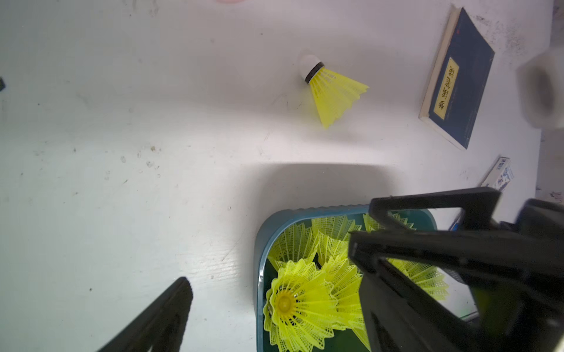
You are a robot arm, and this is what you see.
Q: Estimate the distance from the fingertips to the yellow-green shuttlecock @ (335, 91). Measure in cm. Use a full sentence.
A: From the end effector fingertips to the yellow-green shuttlecock @ (335, 91) it is 21 centimetres.
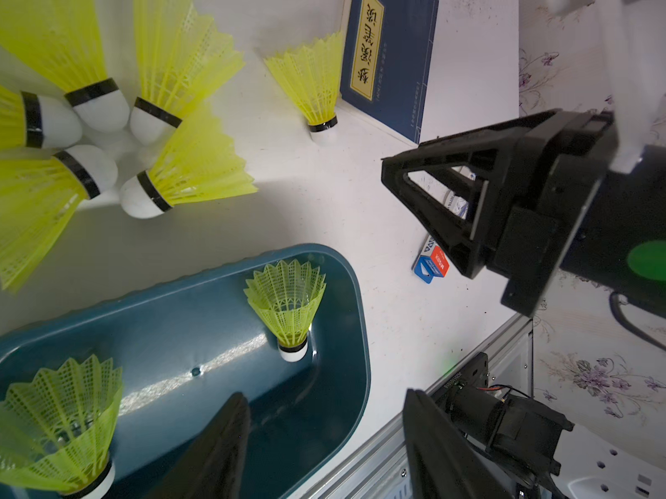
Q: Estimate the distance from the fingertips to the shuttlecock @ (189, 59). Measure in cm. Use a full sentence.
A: From the end effector fingertips to the shuttlecock @ (189, 59) it is 19 centimetres.
